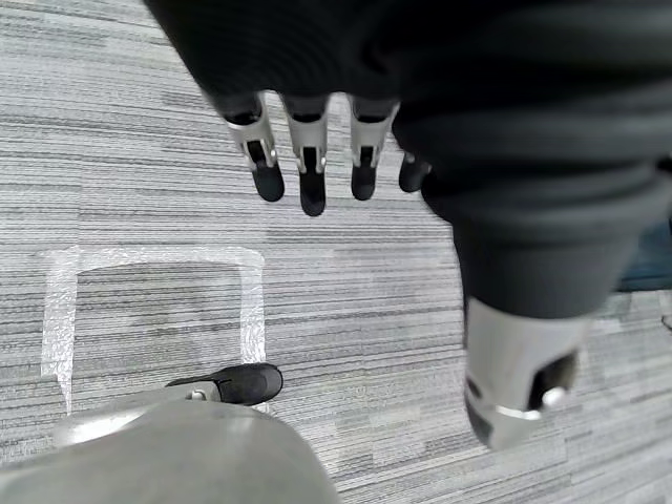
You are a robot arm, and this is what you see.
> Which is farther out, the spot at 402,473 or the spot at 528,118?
the spot at 402,473
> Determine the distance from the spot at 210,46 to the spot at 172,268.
around 54.1 cm
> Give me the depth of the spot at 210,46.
around 6.5 cm
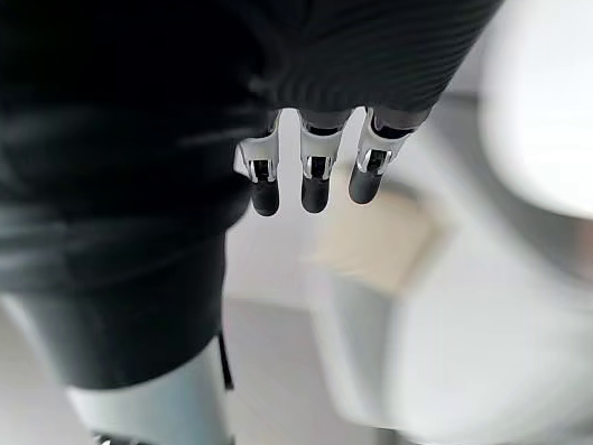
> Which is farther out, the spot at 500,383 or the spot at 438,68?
the spot at 500,383
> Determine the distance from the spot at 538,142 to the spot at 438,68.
around 28.9 cm
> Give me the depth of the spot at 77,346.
around 5.4 cm
